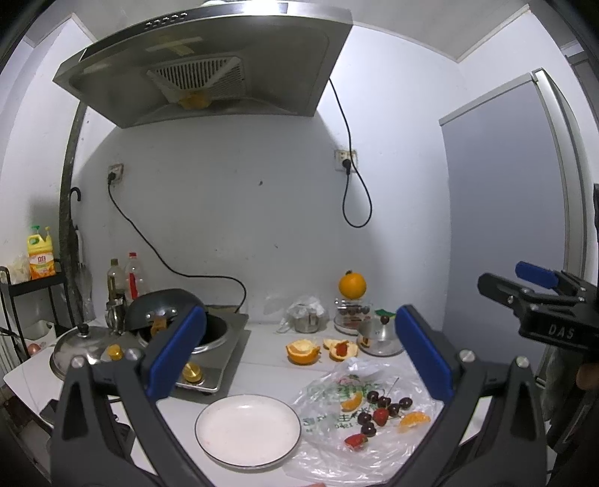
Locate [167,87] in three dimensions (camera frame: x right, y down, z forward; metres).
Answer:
(-0.461, -0.542, 0.571)

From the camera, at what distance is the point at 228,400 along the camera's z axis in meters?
0.36

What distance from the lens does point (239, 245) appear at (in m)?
0.83

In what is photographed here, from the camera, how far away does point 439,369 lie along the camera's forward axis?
6.6cm

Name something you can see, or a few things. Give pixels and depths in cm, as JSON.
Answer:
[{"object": "wok", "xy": [168, 311], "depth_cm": 53.7}, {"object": "empty white plate", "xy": [247, 430], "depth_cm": 30.1}]

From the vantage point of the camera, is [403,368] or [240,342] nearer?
[403,368]

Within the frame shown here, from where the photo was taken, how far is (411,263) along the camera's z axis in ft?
3.02

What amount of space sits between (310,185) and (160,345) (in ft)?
2.71

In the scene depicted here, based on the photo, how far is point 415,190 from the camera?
2.986 ft

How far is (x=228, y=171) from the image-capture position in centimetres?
81.6

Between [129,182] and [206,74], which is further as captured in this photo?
[129,182]

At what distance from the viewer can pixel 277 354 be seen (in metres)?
0.61

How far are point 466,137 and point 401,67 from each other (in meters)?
0.67

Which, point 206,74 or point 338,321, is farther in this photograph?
point 338,321

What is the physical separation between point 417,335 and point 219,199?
83.2cm

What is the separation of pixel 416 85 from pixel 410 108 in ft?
0.62

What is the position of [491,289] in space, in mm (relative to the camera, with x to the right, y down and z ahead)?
(148, 36, 127)

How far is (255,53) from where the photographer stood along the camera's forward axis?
0.49 meters
